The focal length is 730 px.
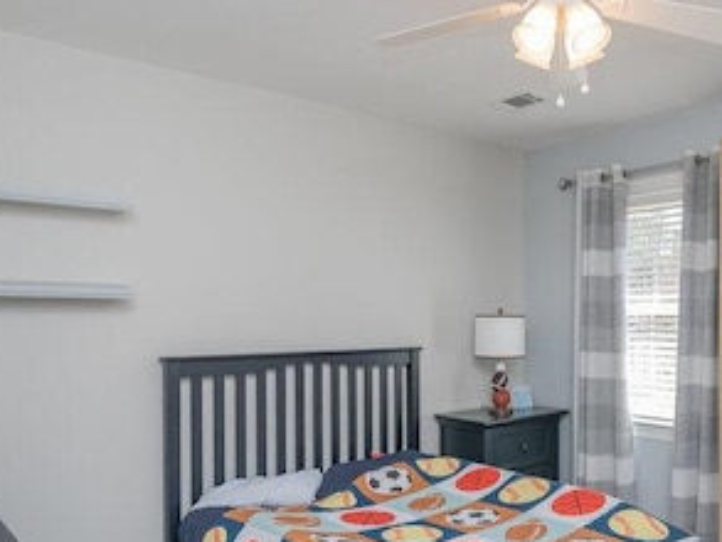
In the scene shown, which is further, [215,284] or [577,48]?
[215,284]

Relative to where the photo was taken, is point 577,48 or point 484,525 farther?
point 484,525

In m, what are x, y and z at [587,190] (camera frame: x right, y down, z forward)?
(1.28, -0.45, 3.99)

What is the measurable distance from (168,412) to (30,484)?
21.4 inches

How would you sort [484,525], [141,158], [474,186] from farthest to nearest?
[474,186], [141,158], [484,525]

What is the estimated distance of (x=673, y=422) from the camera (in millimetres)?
3548

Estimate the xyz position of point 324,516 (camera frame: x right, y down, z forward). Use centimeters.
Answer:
(-13, 98, 294)

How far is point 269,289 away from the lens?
3668 millimetres

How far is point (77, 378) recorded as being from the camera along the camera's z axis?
10.5ft

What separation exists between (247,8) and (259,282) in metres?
1.31

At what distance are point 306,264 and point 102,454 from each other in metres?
1.24

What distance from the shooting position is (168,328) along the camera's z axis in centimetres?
341

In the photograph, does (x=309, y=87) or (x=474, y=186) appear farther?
(x=474, y=186)

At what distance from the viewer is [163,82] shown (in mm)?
3459

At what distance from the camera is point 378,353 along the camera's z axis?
3844mm

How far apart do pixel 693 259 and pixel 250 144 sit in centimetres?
220

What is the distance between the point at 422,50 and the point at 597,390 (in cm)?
203

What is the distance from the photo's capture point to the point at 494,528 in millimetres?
2654

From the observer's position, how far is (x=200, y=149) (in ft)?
11.6

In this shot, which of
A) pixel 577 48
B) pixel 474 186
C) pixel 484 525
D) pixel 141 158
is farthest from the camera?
pixel 474 186

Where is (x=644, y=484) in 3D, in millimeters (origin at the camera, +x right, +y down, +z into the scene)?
(1555, 1176, 3744)

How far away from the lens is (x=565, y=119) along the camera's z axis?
12.8 ft

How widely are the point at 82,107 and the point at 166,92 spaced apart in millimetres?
344
